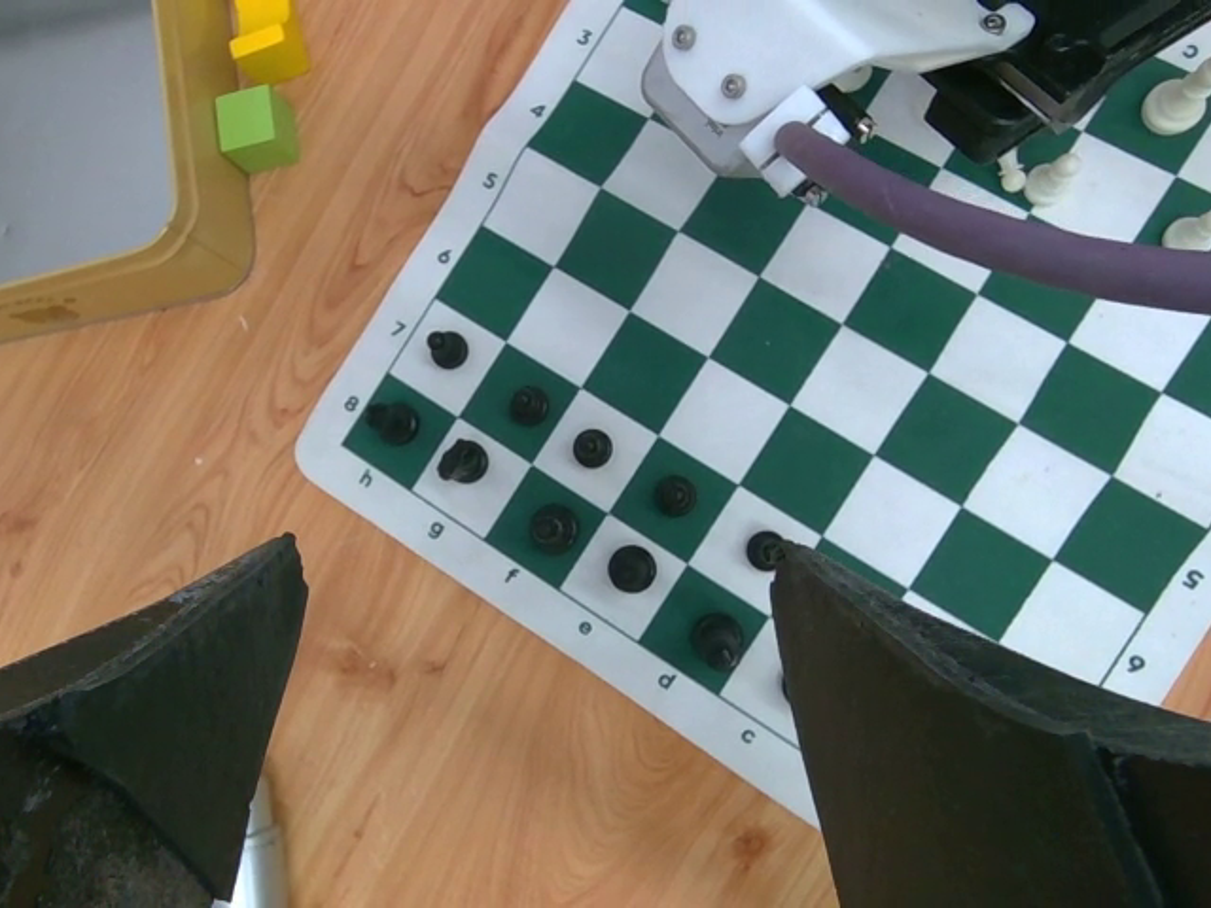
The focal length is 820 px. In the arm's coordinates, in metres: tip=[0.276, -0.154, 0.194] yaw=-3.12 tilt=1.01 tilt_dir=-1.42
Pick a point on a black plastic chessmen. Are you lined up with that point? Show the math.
Black plastic chessmen: pixel (632, 566)
Where the gripper would land if lowered vertically: (629, 553)
Gap right in the image ~ 0.001 m
Gap up in the image ~ -0.005 m
Image right, in the arm's axes = (cos(yaw), sin(yaw)) = (cos(-3.12), sin(-3.12)) = (-1.000, -0.022)
Image up, in the arm's axes = (-sin(yaw), cos(yaw)) = (0.022, -1.000)
Move = gap right * image right + gap up * image up = 0.001 * (-1.000, -0.022) + (-0.005) * (0.022, -1.000) = (-0.001, 0.005) m
Target = tip + move = (0.276, -0.154) + (-0.001, 0.005) = (0.275, -0.149) m
Length of the move = sqrt((-0.001)**2 + 0.005**2) = 0.005 m
Lined up (within 0.02 m)? 0.005 < 0.02, so yes
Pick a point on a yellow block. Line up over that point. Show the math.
Yellow block: pixel (271, 48)
Where the gripper would land if lowered vertically: (629, 553)
Gap right in the image ~ -0.148 m
Gap up in the image ~ 0.211 m
Image right, in the arm's axes = (cos(yaw), sin(yaw)) = (cos(-3.12), sin(-3.12)) = (-1.000, -0.022)
Image up, in the arm's axes = (-sin(yaw), cos(yaw)) = (0.022, -1.000)
Move = gap right * image right + gap up * image up = -0.148 * (-1.000, -0.022) + 0.211 * (0.022, -1.000) = (0.153, -0.208) m
Target = tip + move = (0.276, -0.154) + (0.153, -0.208) = (0.429, -0.362) m
Length of the move = sqrt(0.153**2 + (-0.208)**2) = 0.258 m
Lined up before moving (within 0.02 m)? 0.258 >= 0.02, so no
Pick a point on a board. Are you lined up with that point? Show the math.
Board: pixel (1039, 449)
Where the gripper would land if lowered vertically: (629, 553)
Gap right in the image ~ 0.153 m
Gap up in the image ~ 0.040 m
Image right, in the arm's axes = (cos(yaw), sin(yaw)) = (cos(-3.12), sin(-3.12)) = (-1.000, -0.022)
Image up, in the arm's axes = (-sin(yaw), cos(yaw)) = (0.022, -1.000)
Move = gap right * image right + gap up * image up = 0.153 * (-1.000, -0.022) + 0.040 * (0.022, -1.000) = (-0.152, -0.043) m
Target = tip + move = (0.276, -0.154) + (-0.152, -0.043) = (0.124, -0.197) m
Length of the move = sqrt((-0.152)**2 + (-0.043)**2) = 0.158 m
Lined up (within 0.02 m)? 0.158 >= 0.02, so no
